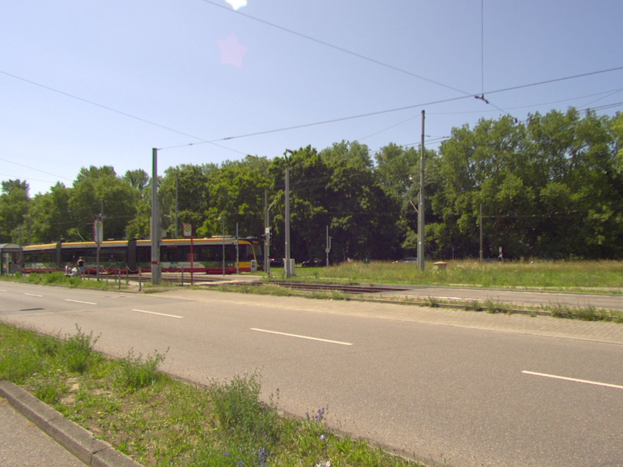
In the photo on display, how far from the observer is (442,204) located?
248 feet

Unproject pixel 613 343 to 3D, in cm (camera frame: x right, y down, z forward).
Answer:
(559, 197, 824)

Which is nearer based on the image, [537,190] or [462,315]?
[462,315]

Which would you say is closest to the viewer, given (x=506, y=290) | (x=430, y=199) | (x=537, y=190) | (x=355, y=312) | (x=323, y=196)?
(x=355, y=312)

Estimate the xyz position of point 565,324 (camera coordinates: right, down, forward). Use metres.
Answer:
(5.81, 2.01, 10.24)

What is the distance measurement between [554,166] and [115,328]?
2869 inches

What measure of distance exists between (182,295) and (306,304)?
7.56 m

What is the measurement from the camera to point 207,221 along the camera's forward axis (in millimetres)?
69828

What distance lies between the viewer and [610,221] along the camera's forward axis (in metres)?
67.4

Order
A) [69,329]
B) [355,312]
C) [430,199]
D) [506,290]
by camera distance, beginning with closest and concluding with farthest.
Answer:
[69,329]
[355,312]
[506,290]
[430,199]

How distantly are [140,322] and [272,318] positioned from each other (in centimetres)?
332

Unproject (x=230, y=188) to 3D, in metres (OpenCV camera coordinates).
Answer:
(-11.75, -6.32, 68.18)

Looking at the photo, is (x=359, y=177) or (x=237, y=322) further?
(x=359, y=177)

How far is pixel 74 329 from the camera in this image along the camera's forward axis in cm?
1029

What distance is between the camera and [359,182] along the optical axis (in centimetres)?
6071

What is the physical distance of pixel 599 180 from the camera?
67359 mm

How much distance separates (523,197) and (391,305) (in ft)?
192

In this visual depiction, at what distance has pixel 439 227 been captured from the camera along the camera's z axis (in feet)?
243

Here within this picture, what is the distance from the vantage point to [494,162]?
231 feet

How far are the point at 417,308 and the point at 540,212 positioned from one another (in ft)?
205

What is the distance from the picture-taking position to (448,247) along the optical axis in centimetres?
7379

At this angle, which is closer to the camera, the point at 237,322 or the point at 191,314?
the point at 237,322

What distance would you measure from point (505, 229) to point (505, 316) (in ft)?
235
